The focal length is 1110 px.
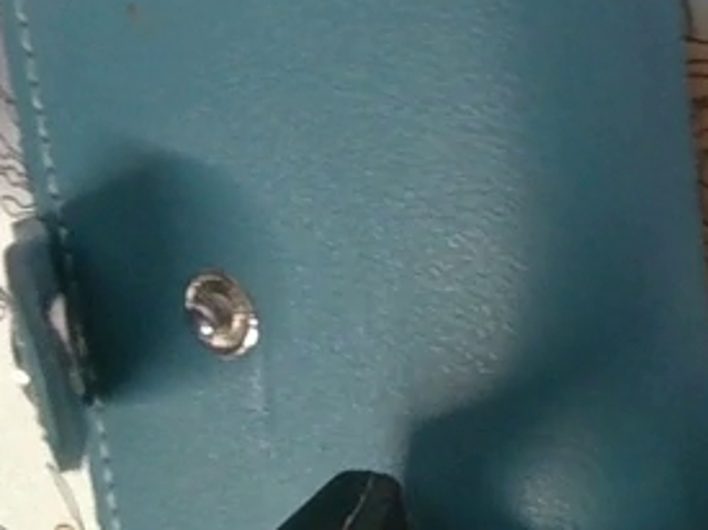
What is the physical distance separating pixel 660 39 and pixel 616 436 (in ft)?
0.103

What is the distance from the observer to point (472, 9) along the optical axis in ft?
0.267

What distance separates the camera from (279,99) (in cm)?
9.7

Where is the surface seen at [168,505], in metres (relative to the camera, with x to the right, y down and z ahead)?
(-0.018, 0.024, 0.125)

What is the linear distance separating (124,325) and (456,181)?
0.154ft

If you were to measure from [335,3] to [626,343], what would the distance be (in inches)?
1.41

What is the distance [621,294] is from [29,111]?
0.067 m

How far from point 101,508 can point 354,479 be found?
0.048 m

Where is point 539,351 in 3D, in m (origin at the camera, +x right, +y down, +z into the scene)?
(0.015, 0.007, 0.087)

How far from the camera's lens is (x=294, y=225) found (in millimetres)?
101

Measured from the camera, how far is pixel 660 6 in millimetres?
81

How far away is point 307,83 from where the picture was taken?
95mm

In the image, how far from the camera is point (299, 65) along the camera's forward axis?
95mm

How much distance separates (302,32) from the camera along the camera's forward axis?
9.3 cm

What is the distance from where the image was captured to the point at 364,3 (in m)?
0.088

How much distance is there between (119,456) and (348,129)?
2.07 inches

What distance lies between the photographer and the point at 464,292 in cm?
9.0

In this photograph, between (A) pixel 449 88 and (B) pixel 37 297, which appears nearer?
(A) pixel 449 88

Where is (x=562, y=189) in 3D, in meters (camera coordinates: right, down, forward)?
(0.016, -0.006, 0.083)
